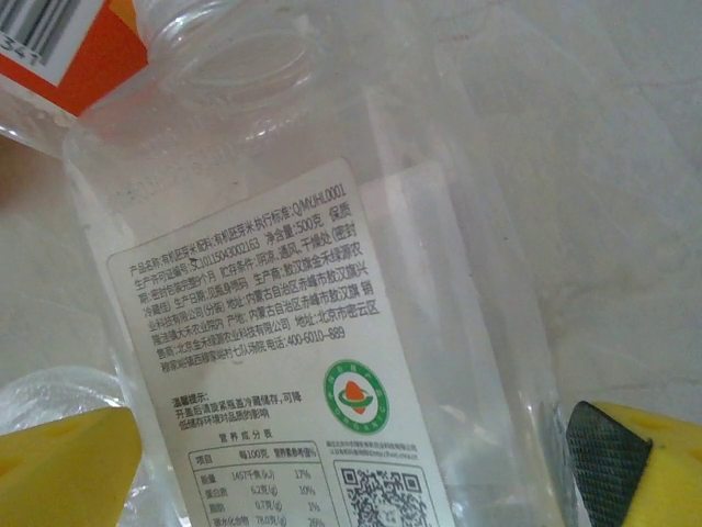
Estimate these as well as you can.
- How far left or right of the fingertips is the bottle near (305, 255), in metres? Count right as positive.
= -0.014
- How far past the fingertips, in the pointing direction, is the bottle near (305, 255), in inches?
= 2.1
